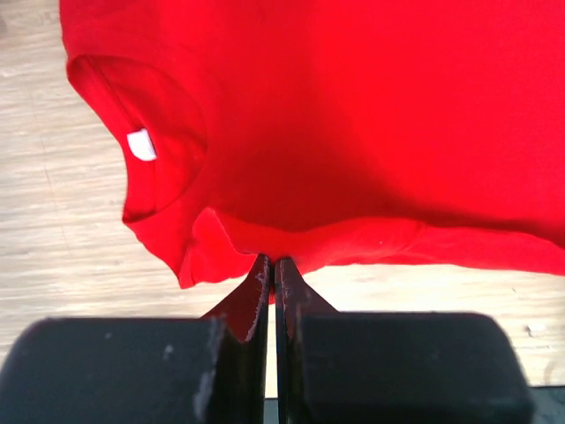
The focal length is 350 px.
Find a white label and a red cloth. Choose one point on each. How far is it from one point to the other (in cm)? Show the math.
White label: at (139, 143), depth ~ 29.9 cm
Red cloth: at (327, 132), depth ~ 29.9 cm
Gap in the image plane ~ 16.2 cm
Depth gap = 29.9 - 29.9 = 0.0 cm
Distance = sqrt(gap in the image plane**2 + depth gap**2) = sqrt(16.2**2 + 0.0**2) = 16.2 cm
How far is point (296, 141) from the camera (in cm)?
30.4
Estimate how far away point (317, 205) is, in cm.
32.3
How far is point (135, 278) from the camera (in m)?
0.381
